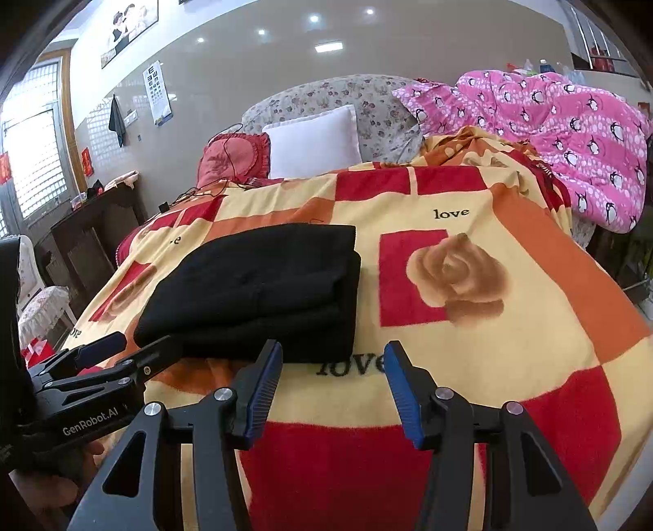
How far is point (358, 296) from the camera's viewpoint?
0.223 meters

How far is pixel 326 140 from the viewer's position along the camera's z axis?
833 millimetres

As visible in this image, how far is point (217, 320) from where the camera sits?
157 mm

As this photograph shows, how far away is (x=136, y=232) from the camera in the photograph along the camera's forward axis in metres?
0.684

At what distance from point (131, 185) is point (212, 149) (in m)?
1.111

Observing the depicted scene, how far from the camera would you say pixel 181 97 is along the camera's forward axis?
3.584 feet

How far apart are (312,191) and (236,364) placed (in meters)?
0.314

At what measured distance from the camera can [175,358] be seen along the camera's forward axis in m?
0.141

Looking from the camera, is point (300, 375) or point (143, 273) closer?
point (300, 375)

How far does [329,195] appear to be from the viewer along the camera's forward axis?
38.8 centimetres

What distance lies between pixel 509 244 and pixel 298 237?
240 millimetres

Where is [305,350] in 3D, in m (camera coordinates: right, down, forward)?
(-0.017, 0.046, 0.161)

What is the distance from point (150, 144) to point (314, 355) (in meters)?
2.023

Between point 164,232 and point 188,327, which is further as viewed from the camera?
point 164,232

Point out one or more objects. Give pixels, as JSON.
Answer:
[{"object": "dark wooden cabinet", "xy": [90, 237]}]

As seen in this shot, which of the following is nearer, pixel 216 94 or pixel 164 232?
pixel 164 232

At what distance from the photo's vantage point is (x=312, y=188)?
1.340ft

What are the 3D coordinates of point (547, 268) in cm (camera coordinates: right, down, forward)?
(22.4, -1.2, 18.8)
